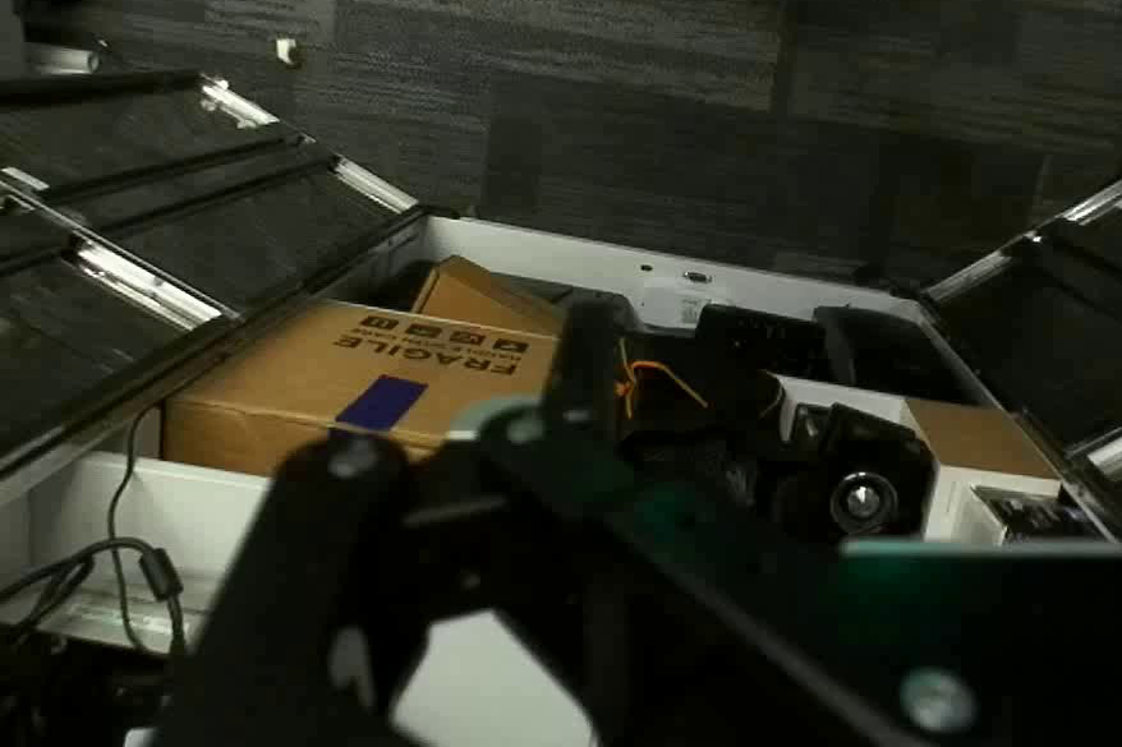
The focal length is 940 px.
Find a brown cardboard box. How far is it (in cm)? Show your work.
Position in the image: (465, 295)
Edges: (424, 283), (555, 306)
Size in pixels = sqrt((555 - 424)^2 + (306 - 283)^2) = 133 px
True size ≈ 13.5 cm
Depth = focal length * true size / size in pixels = 940 * 13.5 / 133 = 95.4 cm
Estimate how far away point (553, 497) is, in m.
0.101
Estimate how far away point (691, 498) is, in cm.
9.4
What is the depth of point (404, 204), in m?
1.117
